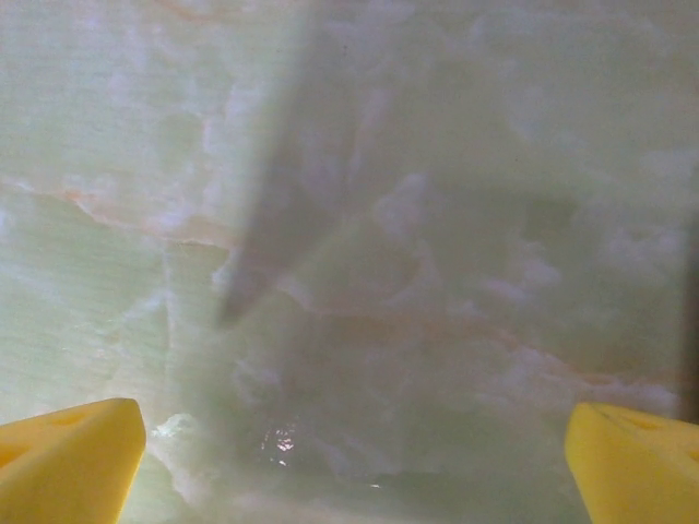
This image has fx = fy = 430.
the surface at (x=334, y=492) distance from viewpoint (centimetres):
10.1
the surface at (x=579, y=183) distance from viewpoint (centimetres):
9.0
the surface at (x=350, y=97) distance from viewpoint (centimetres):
9.5
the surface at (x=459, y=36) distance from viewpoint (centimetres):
9.1
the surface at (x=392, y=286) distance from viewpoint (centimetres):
9.6
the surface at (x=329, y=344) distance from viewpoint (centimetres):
9.9
